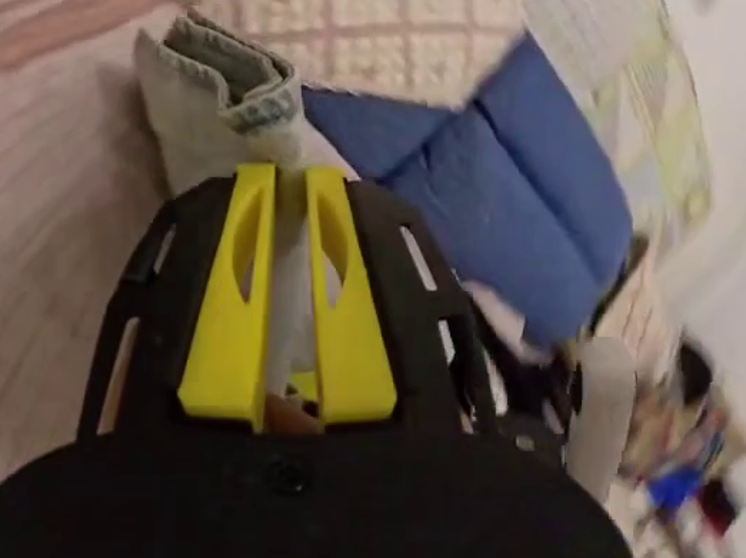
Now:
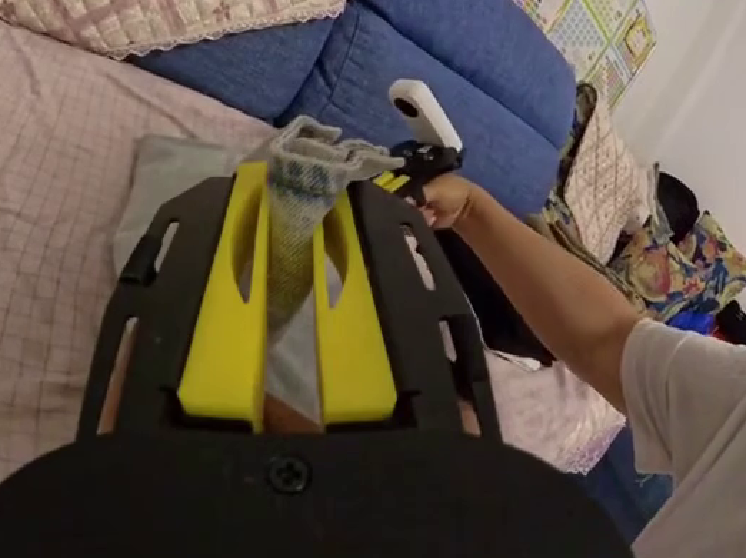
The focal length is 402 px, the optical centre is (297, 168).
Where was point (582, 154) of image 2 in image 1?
[620, 299]
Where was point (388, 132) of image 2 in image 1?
[468, 224]
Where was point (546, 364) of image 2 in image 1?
hidden
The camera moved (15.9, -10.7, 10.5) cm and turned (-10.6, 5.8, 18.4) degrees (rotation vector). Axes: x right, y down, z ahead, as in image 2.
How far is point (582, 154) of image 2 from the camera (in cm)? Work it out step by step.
In image 1: (620, 299)
Lens distortion: too large to triangulate
Depth ≈ 191.0 cm
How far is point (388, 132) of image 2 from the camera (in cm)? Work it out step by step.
In image 1: (468, 224)
Lens distortion: too large to triangulate
Depth ≈ 122.2 cm
